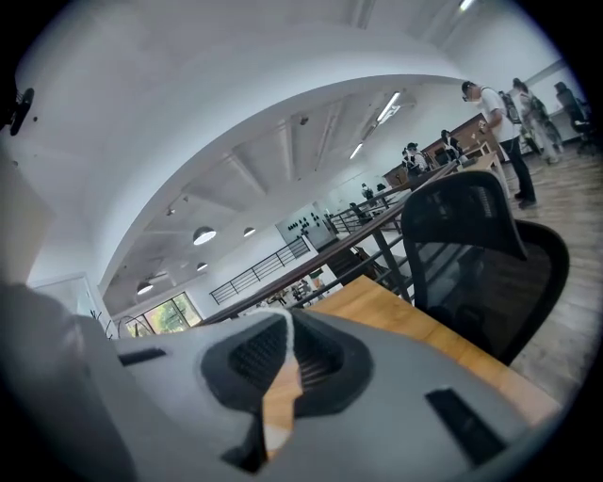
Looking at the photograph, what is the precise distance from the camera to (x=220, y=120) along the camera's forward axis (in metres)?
0.879

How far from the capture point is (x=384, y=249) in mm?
947

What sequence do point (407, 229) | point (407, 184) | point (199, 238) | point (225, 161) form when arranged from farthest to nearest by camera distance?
1. point (225, 161)
2. point (199, 238)
3. point (407, 184)
4. point (407, 229)

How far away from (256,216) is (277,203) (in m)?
1.090

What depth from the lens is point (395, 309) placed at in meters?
0.457

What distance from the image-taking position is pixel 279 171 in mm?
4911

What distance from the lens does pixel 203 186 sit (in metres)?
3.289

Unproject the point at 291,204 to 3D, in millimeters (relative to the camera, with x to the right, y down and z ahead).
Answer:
(-78, -1578, 6190)

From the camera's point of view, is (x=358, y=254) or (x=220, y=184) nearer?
(x=220, y=184)

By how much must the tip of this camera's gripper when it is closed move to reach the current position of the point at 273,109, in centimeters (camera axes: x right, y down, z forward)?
(-15.0, -110.3, 79.3)

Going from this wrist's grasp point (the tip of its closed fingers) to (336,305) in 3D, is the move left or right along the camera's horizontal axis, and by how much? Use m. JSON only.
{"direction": "right", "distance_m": 0.244}

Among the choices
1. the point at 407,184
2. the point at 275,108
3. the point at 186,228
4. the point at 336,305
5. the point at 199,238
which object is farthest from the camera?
the point at 186,228

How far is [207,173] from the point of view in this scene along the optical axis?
2.985 meters

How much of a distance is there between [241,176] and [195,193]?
1.417 m

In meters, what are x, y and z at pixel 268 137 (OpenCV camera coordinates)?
(-0.601, -2.543, 3.063)

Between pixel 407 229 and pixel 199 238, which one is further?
pixel 199 238

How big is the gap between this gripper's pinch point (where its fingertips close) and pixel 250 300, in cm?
101.9

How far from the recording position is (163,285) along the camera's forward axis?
4031mm

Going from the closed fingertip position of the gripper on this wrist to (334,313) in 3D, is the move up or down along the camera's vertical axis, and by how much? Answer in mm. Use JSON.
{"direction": "down", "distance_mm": 320}

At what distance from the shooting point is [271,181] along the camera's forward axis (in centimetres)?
526.5

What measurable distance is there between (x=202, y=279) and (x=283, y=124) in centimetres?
755.3

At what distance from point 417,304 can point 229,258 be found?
7.200m

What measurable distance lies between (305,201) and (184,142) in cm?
556.6

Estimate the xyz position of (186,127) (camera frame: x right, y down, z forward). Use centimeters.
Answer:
(-97.4, -102.7, 90.1)

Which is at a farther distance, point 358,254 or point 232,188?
point 358,254

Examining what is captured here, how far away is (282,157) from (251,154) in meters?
1.214

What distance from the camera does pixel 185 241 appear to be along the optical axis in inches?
187.69
